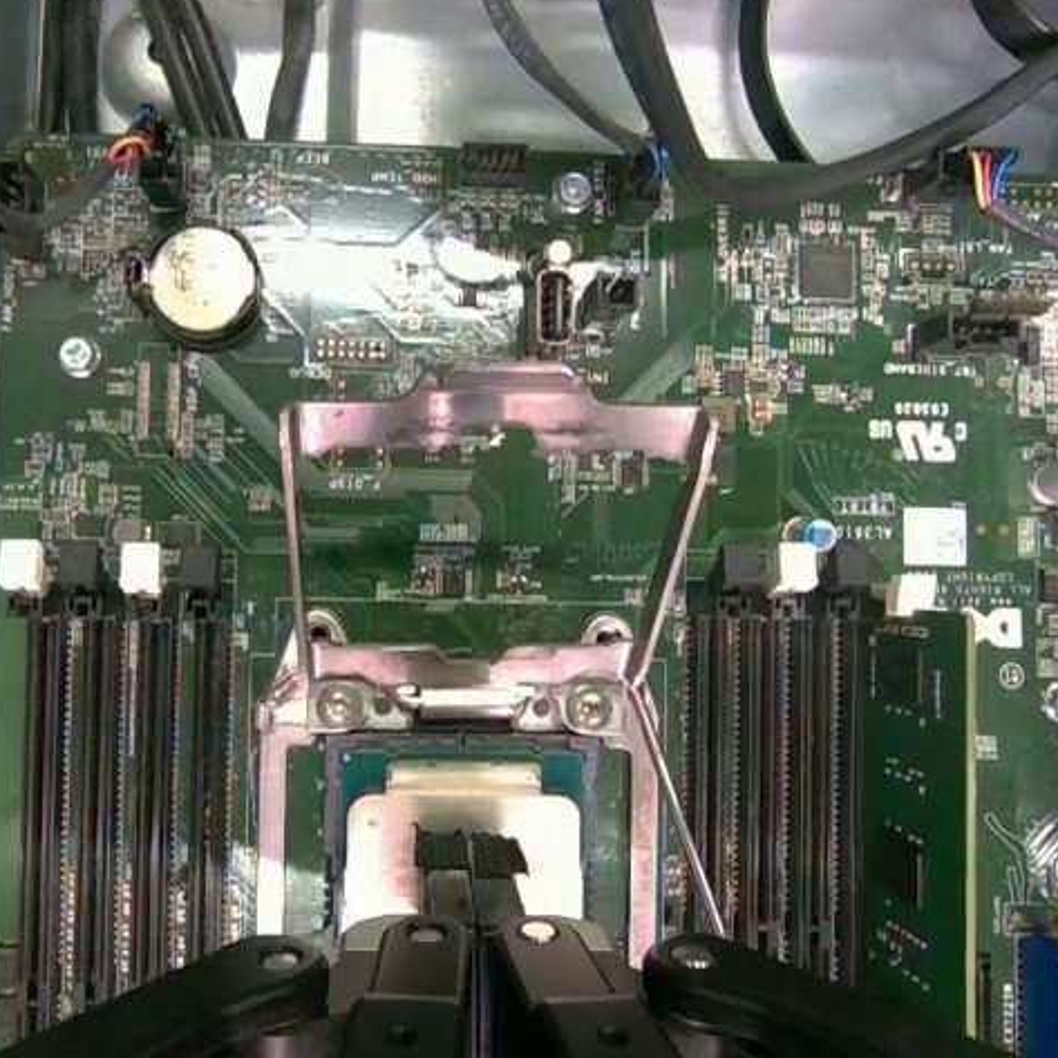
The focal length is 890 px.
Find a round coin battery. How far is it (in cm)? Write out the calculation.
Pixel: (206, 282)
Edges: (180, 228), (215, 350)
Size in the image = sqrt((215 - 180)^2 + (350 - 228)^2) = 127 px
Actual size ≈ 2.4 cm
Depth = focal length * actual size / size in the image = 890 * 2.4 / 127 = 16.8 cm
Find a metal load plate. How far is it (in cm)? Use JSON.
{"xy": [497, 417], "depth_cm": 12.0}
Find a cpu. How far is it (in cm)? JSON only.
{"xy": [385, 860], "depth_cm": 16.1}
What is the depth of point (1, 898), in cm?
16.5
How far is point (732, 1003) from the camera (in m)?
0.098
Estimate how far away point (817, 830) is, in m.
0.170
